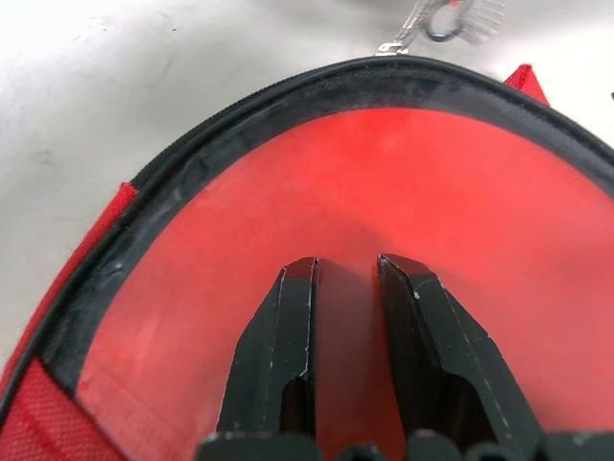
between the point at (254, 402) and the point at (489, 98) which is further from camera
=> point at (489, 98)
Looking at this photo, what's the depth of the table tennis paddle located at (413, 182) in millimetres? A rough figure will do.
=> 118
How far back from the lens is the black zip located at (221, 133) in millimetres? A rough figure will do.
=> 108
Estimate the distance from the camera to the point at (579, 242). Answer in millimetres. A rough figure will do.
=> 117
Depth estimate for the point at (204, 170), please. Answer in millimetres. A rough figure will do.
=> 107
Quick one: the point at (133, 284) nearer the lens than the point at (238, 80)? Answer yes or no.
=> Yes.
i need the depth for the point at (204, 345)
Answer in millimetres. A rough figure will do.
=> 92
